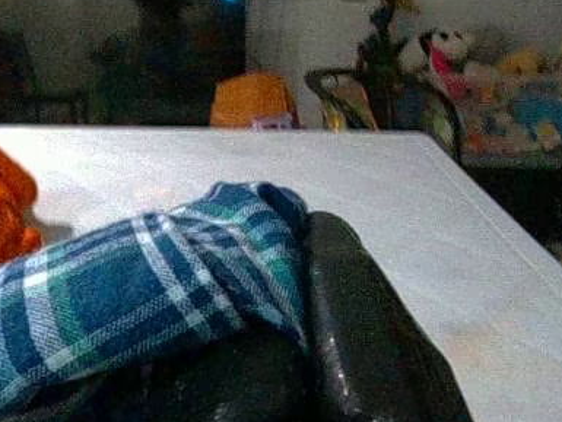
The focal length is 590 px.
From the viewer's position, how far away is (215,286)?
2.57 inches

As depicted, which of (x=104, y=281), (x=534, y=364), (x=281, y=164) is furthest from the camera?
(x=281, y=164)

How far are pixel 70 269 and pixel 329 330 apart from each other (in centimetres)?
3.2

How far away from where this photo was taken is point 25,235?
1.482 ft

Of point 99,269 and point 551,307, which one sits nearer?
point 99,269

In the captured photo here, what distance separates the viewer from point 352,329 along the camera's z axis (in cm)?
6.7

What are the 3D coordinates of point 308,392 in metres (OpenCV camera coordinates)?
(0.003, 0.020, 0.065)

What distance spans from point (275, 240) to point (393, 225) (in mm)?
532

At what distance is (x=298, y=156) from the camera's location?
2.878ft

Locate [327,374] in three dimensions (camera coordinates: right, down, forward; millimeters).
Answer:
(5, 17, 63)

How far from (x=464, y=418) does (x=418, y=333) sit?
11mm

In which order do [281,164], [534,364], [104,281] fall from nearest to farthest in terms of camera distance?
[104,281], [534,364], [281,164]

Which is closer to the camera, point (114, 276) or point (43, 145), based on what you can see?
point (114, 276)

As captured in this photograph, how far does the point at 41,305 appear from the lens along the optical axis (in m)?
0.067

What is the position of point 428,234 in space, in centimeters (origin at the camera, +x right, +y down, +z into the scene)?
(14.0, 2.3, 57.8)

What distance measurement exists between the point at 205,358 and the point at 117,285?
1.3 cm

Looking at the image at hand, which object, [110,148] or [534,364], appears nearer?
[534,364]

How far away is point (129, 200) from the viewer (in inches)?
25.44

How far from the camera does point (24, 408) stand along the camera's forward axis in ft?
0.222

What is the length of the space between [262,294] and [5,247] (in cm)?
41.1

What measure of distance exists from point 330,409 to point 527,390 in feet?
1.078

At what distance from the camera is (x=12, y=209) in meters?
0.459

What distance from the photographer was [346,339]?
0.066 meters
